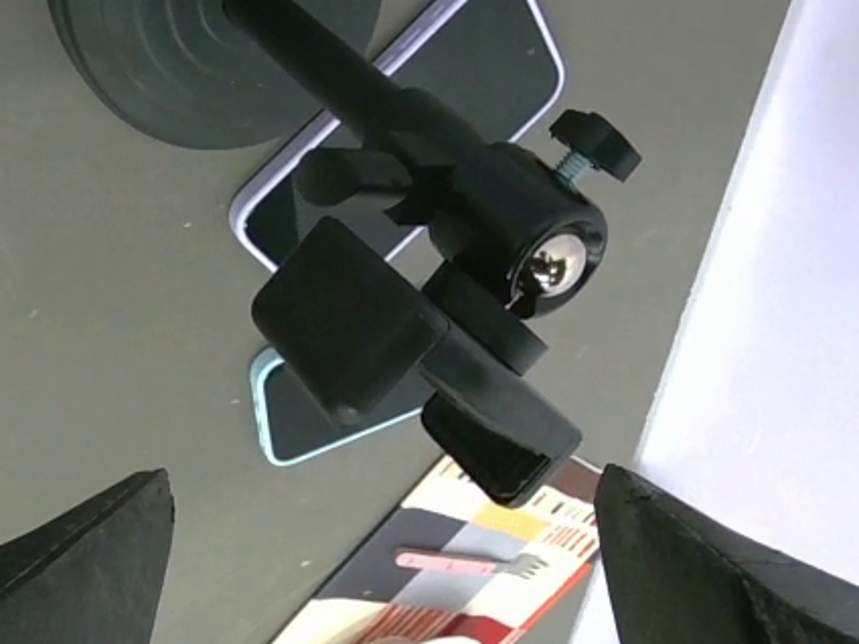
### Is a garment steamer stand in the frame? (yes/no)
No.

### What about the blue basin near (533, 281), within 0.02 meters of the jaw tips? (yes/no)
I can't tell, because I don't see any blue basin.

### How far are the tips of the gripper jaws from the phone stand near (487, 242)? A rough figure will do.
I'd put it at 0.05 meters.

